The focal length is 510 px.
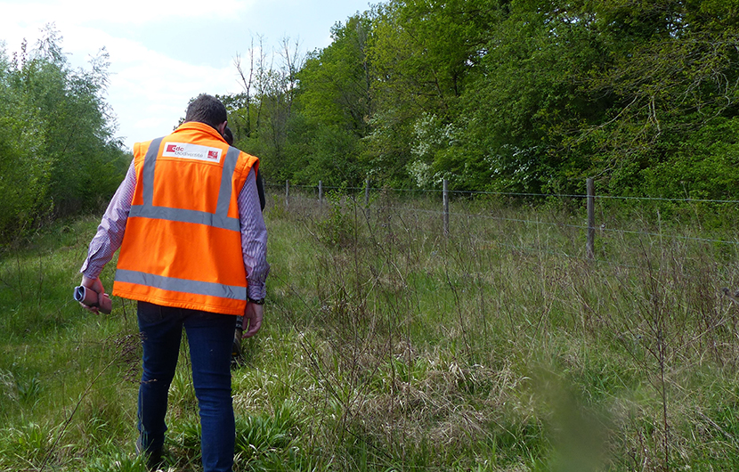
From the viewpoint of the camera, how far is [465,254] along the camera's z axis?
17.5 ft

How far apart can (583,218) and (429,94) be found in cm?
1164

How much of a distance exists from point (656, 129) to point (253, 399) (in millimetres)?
10034

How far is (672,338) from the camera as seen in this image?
3.15 meters

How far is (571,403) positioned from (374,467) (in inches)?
58.7

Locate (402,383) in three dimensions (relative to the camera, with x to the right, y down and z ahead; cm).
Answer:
(21, 91, 314)

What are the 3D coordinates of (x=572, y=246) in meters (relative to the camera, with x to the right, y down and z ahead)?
(2.81, 0.14, 7.00)

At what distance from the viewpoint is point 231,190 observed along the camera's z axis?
2.21 m

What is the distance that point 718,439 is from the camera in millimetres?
2428

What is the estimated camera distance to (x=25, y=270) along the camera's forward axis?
8.46 m

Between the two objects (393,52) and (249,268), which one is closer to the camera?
(249,268)

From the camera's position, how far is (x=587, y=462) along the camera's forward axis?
1116mm

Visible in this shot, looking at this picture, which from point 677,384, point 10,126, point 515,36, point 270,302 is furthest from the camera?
point 515,36

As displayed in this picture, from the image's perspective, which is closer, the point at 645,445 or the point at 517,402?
the point at 645,445

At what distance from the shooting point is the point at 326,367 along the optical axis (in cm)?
312

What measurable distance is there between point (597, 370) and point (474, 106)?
43.4 ft

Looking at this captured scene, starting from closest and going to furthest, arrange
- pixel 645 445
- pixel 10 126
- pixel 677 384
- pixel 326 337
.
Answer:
pixel 645 445
pixel 677 384
pixel 326 337
pixel 10 126

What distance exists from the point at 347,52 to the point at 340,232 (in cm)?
2527

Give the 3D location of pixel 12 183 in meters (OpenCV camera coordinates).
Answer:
(-6.06, -0.89, 8.62)

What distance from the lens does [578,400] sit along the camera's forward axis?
1442mm

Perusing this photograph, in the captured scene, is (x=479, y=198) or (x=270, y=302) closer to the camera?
(x=270, y=302)

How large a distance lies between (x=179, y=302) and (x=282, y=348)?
6.74 ft

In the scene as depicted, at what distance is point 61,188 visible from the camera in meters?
20.0
